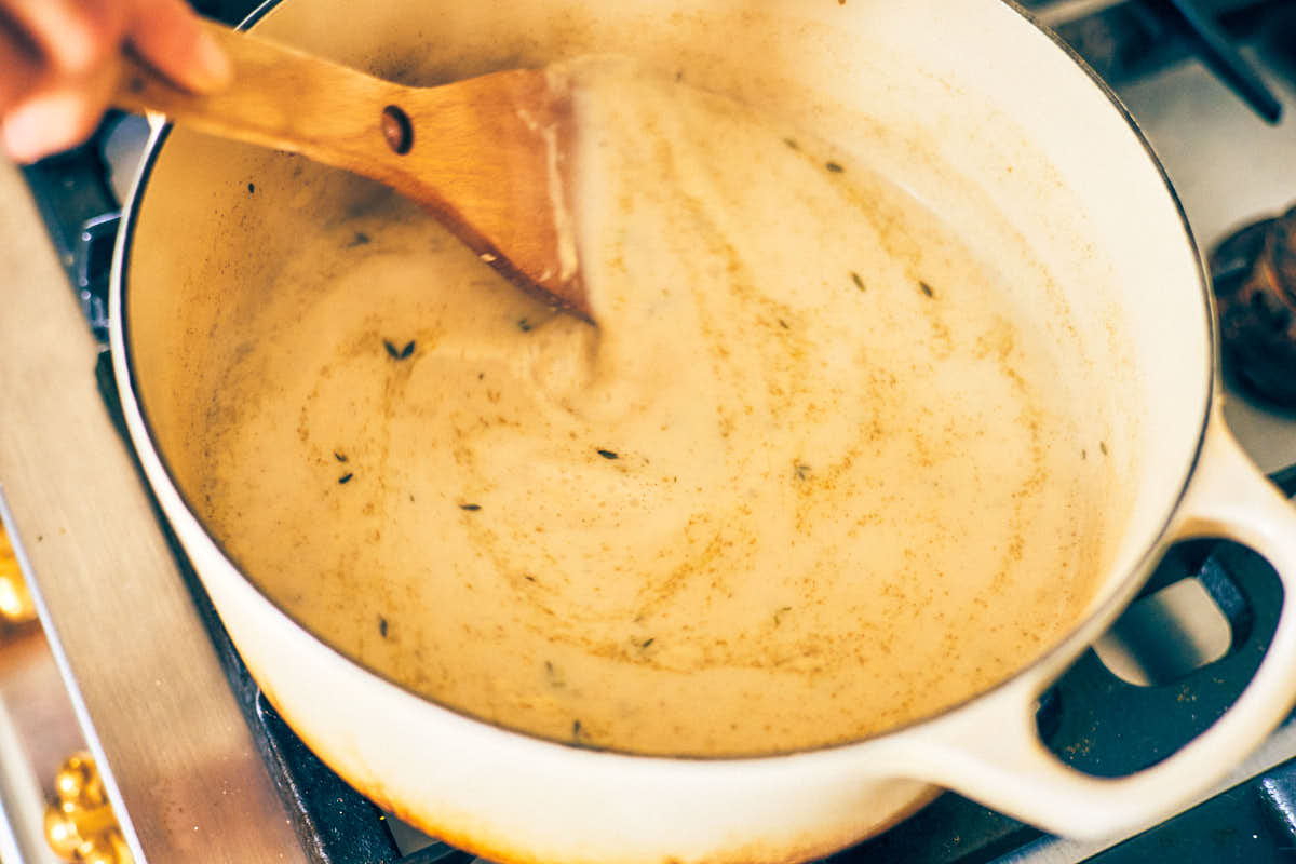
The creamy sauce at 670,448 is how far from the camera? Around 14.8 inches.
Can I get the width of the wooden spoon handle at 279,103? Around 0.8 inches.
width check, the creamy sauce at 670,448 vs 12 inches: is it wider No.
